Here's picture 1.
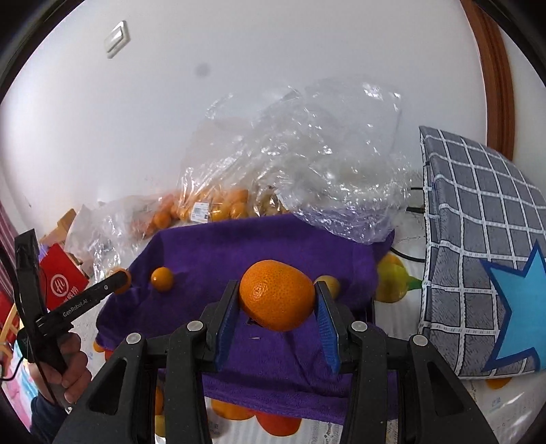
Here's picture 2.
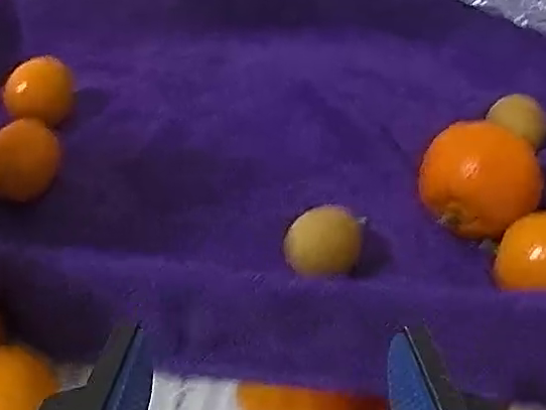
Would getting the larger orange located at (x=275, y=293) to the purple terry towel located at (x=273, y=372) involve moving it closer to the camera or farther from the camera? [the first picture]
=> farther
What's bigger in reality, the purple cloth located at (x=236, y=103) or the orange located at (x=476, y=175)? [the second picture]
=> the purple cloth
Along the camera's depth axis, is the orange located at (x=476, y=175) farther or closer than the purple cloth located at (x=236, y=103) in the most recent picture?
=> closer
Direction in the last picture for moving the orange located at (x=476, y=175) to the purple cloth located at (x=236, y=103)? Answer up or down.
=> up
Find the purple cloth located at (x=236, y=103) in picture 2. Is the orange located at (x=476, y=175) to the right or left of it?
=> right
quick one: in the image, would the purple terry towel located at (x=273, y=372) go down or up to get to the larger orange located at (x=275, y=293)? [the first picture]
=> up
